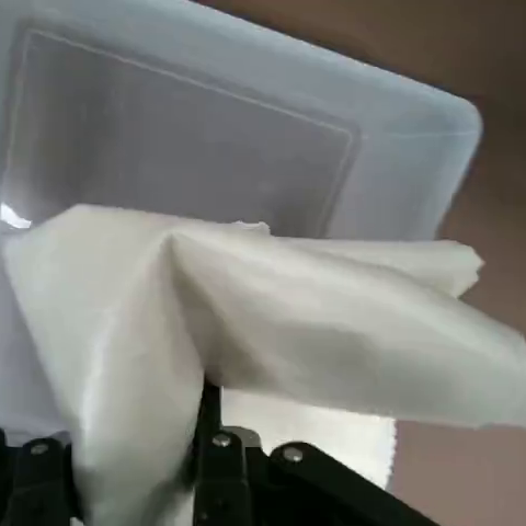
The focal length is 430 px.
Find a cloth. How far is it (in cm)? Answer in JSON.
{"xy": [141, 304], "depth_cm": 13.1}
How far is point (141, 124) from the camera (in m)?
0.269
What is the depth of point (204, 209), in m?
0.289
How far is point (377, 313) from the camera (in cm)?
13.6
